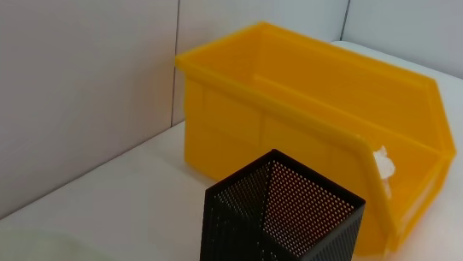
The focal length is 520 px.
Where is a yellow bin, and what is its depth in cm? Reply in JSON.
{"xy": [286, 91], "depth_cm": 54.7}
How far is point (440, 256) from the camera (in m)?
0.44
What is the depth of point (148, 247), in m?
0.42
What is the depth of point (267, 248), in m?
0.29
